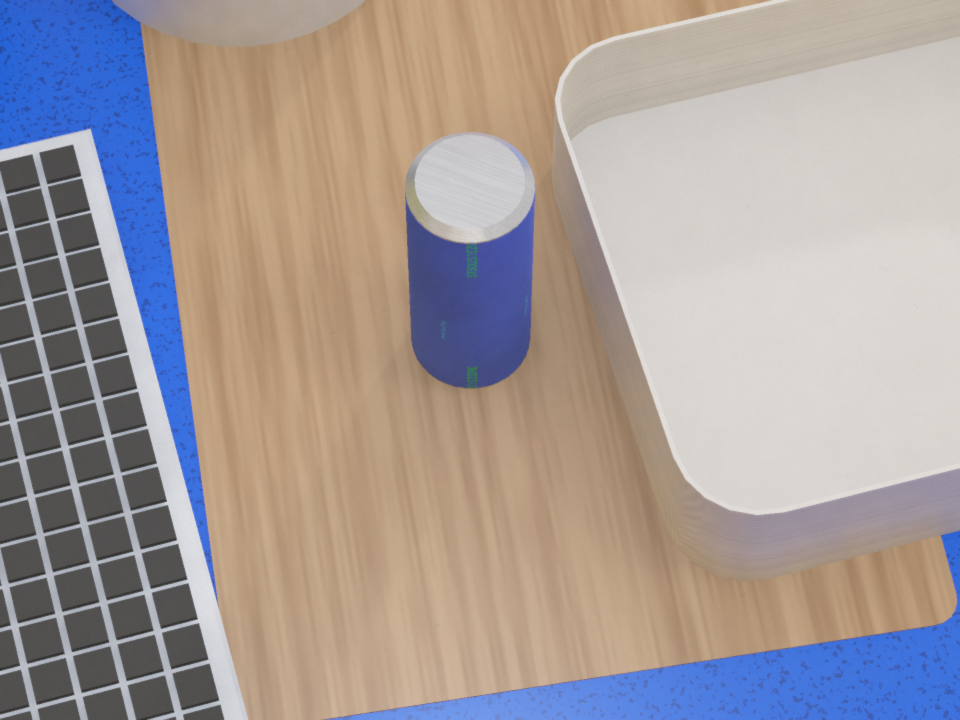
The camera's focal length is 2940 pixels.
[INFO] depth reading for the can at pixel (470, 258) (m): 1.20
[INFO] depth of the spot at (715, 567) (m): 1.25
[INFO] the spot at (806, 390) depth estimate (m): 1.30
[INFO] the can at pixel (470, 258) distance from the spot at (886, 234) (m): 0.23
